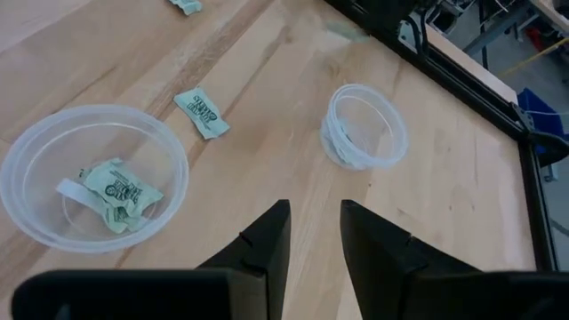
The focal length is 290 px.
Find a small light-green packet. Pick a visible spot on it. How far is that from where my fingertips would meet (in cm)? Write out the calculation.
Where the fingertips would meet: pixel (314, 211), depth ≈ 10.9 cm
Small light-green packet: pixel (192, 100), depth ≈ 29.9 cm
Ahead = object depth − fingertip depth = 29.9 − 10.9 = 19.0 cm
Right of the fingertips ≈ -10.9 cm
Down from the fingertips ≈ -8.3 cm
Distance = √(ahead² + right² + down²) = √(19.0² + (-10.9)² + (-8.3)²) = 23.4 cm
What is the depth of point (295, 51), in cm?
41.4
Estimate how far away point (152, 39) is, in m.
0.320
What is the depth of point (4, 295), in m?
0.184
